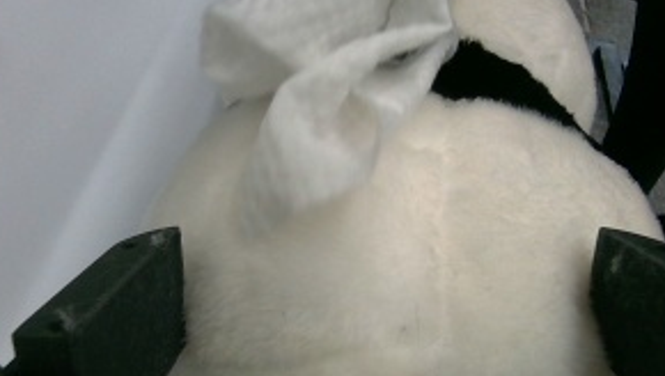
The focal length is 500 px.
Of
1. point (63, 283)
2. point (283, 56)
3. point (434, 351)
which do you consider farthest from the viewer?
point (63, 283)

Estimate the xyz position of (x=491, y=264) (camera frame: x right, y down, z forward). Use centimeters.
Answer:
(2.6, 1.3, 8.0)

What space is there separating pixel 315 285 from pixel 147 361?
0.028 metres

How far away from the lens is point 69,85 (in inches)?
10.21

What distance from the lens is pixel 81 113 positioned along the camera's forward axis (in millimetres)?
250

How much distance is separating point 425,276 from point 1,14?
307mm

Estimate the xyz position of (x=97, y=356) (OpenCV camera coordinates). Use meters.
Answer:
(-0.030, 0.022, 0.063)

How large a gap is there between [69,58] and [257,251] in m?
0.243

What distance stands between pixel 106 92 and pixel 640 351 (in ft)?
0.848

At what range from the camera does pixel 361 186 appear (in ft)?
0.261

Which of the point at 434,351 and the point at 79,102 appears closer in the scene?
the point at 434,351

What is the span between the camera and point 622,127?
16.92 inches

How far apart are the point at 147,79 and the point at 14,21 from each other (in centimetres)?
8.7

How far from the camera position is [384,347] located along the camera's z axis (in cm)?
7.1

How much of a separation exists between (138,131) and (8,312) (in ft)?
0.326

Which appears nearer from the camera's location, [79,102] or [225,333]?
[225,333]

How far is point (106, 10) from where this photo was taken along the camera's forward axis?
0.295m

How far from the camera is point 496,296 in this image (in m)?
0.077

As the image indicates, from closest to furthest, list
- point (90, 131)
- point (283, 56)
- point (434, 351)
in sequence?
1. point (434, 351)
2. point (283, 56)
3. point (90, 131)

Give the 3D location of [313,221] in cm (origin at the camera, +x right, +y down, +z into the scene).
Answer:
(-0.3, 0.5, 7.7)

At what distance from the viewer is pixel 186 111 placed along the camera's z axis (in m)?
0.257

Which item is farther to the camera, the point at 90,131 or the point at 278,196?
the point at 90,131

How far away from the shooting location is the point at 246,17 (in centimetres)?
9.0
